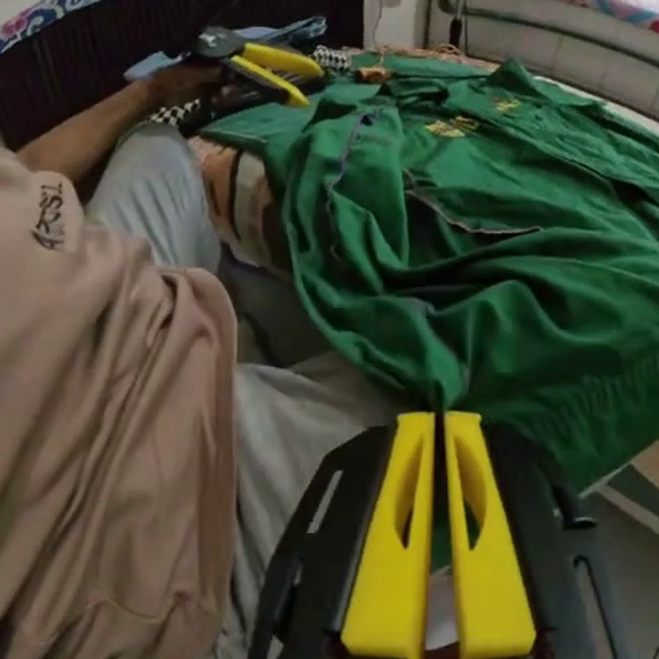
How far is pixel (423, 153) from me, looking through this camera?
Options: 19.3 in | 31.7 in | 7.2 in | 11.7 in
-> 19.3 in
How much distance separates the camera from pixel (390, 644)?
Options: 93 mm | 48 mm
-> 48 mm
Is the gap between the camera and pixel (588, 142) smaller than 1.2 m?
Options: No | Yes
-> Yes
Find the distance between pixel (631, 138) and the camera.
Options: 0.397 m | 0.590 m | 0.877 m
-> 0.590 m
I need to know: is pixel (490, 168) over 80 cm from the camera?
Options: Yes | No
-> No
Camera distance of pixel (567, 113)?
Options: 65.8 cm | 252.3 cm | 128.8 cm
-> 65.8 cm
